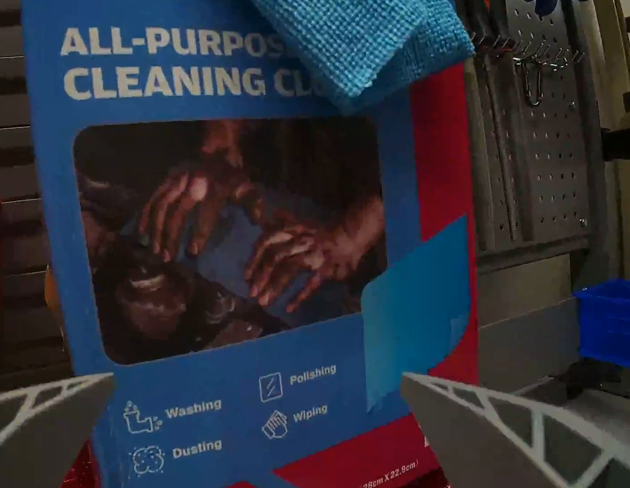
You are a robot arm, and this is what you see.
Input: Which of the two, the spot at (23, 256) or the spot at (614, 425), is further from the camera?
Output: the spot at (614, 425)
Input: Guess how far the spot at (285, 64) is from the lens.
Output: ~5.9 inches
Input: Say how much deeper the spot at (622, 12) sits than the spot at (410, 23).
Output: ~25.1 inches
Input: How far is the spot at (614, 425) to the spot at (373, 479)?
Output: ~18.9 inches
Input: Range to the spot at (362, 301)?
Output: ~6.8 inches
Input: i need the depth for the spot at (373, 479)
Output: ~7.2 inches
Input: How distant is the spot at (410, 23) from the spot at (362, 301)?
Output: ~3.9 inches
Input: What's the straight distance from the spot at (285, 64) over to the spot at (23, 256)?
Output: ~9.3 inches
